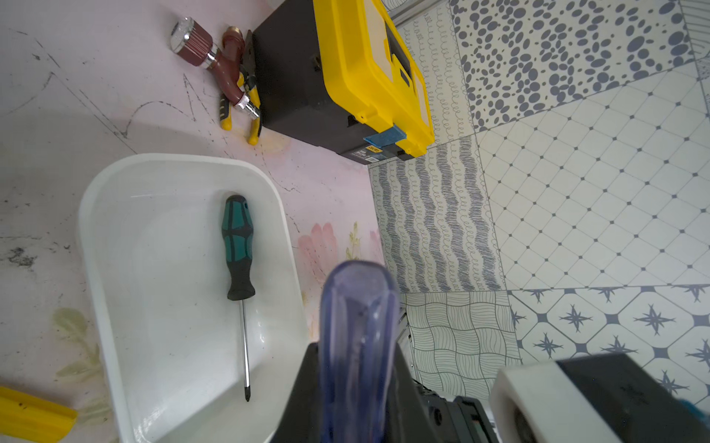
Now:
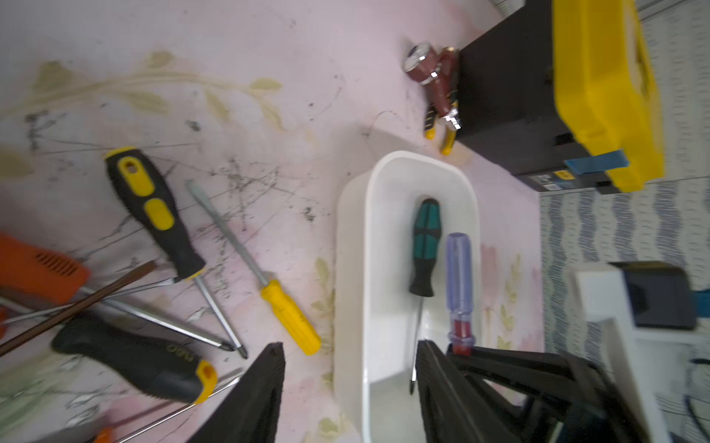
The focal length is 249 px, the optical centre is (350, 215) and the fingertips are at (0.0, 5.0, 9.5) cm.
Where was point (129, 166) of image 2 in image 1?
out of view
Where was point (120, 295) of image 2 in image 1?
out of view
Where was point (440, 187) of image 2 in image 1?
[239, 182]
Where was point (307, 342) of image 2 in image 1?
[41, 429]
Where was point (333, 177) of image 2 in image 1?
[63, 197]
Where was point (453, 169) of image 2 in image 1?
[239, 163]
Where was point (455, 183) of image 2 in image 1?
[251, 175]
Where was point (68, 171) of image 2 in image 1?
out of view
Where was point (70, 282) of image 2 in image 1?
out of view
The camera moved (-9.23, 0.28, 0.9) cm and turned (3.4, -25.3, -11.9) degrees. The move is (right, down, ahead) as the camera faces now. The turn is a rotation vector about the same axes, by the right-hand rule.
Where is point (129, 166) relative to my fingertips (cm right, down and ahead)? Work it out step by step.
In image 1: out of view, so can't triangulate
Depth by eye ≈ 14.6 cm
Right of the camera ≈ -13.0 cm
Down from the camera ≈ -2.7 cm
Offset = (right, down, depth) − fingertips = (-13.0, -2.7, 14.6) − (0.0, 5.0, 9.5) = (-13.0, -7.7, 5.1) cm
If I closed now, would that point be between the fingertips? no
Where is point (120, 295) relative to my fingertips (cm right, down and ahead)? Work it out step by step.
In image 1: out of view, so can't triangulate
Depth by eye ≈ 14.7 cm
Right of the camera ≈ -13.6 cm
Down from the camera ≈ 4.4 cm
Offset = (right, down, depth) − fingertips = (-13.6, 4.4, 14.7) − (0.0, 5.0, 9.5) = (-13.6, -0.6, 5.2) cm
If I closed now, would that point be between the fingertips? no
